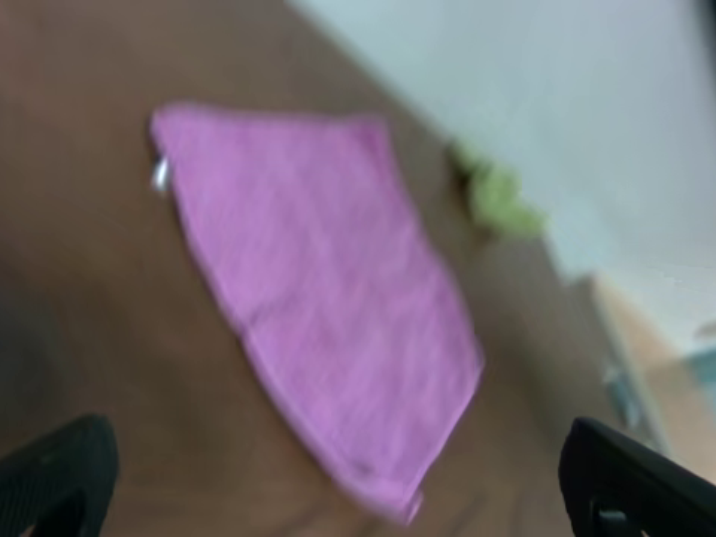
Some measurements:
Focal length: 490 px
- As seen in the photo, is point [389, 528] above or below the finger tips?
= below
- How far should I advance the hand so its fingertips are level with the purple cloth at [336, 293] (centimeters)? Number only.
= 25.1
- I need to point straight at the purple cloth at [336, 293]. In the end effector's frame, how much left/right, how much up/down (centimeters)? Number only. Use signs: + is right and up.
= 0.2, -10.5
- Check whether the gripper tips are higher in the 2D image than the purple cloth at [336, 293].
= no
